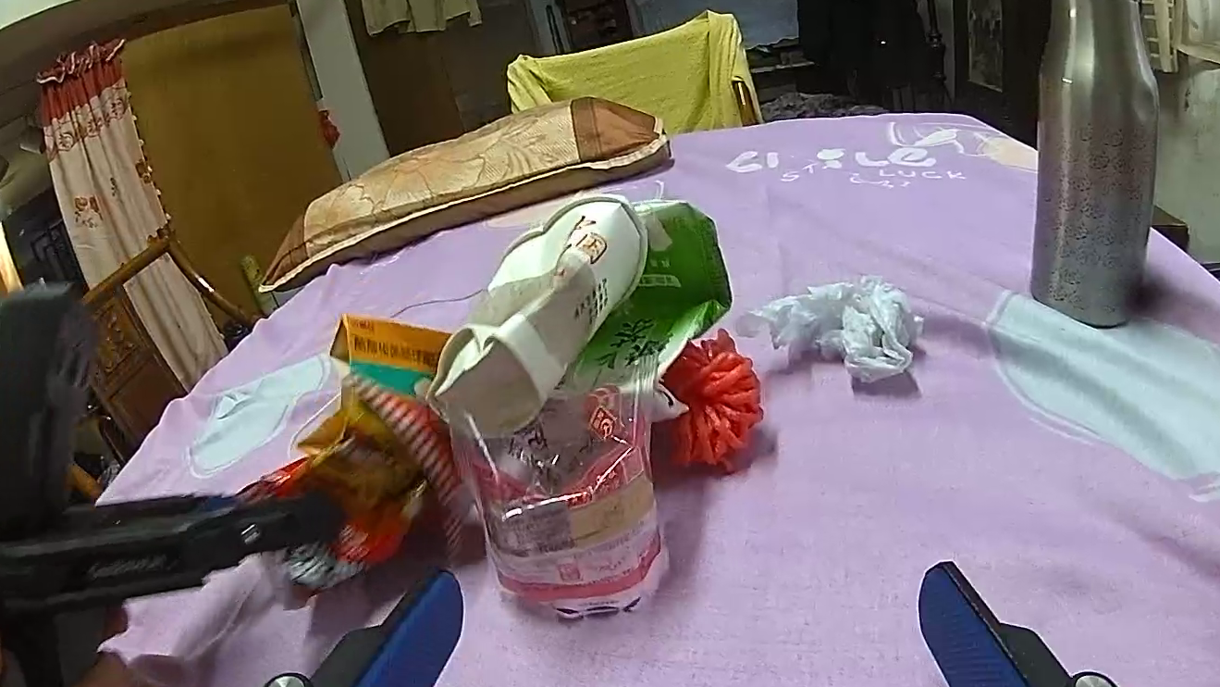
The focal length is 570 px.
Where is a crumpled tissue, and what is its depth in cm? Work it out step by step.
Position in the image: (848, 326)
Opposite edges: (777, 347), (915, 321)
Span in pixels = sqrt((915 - 777)^2 + (347 - 321)^2) = 140 px
True span ≈ 6.9 cm
Distance = focal length * true span / span in pixels = 570 * 6.9 / 140 = 28.1 cm
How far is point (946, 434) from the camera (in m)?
0.22
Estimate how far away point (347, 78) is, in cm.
193.8
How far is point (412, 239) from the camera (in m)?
0.66
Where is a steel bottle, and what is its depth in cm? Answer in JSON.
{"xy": [1093, 150], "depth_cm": 21.5}
